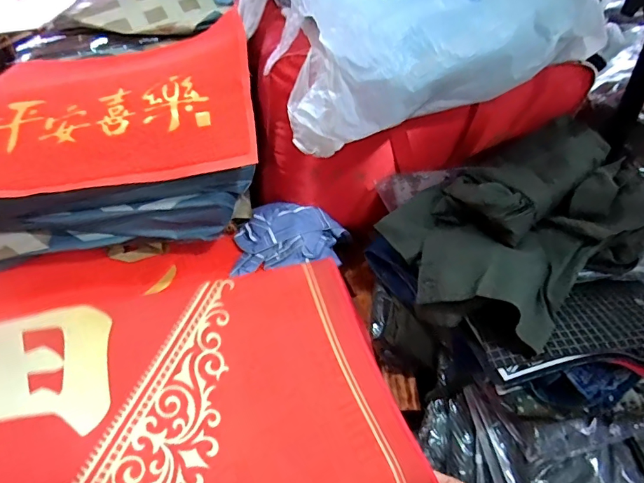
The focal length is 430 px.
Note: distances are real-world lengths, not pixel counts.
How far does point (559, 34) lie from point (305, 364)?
595mm

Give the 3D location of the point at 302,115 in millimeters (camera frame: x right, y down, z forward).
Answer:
(-32, -199, 680)

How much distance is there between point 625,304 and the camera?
61.5 centimetres

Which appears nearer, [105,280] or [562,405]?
[562,405]

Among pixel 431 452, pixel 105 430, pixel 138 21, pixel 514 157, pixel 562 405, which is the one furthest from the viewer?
pixel 138 21

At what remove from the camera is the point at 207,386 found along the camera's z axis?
44.3 cm

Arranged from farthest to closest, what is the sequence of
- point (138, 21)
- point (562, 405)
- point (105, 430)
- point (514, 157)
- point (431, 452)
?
point (138, 21) > point (514, 157) > point (431, 452) > point (562, 405) > point (105, 430)

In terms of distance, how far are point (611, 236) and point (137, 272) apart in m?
0.804

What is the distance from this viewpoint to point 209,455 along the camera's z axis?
0.408m

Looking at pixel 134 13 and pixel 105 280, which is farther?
pixel 134 13

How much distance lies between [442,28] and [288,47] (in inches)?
9.65

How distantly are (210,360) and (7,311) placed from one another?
20.27 inches

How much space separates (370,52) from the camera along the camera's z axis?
0.620 meters

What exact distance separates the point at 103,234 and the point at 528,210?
29.40 inches

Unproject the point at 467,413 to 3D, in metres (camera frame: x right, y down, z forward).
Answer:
(0.224, 0.267, 0.689)

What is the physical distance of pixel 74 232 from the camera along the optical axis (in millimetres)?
826

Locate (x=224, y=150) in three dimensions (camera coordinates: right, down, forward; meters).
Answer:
(-0.168, -0.156, 0.728)

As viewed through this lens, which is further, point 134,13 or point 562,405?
point 134,13

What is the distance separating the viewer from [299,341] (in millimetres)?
509

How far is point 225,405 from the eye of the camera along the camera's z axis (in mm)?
440

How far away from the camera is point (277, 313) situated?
0.516 meters

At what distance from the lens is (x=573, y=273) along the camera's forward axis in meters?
0.593

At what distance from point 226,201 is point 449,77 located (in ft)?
1.429
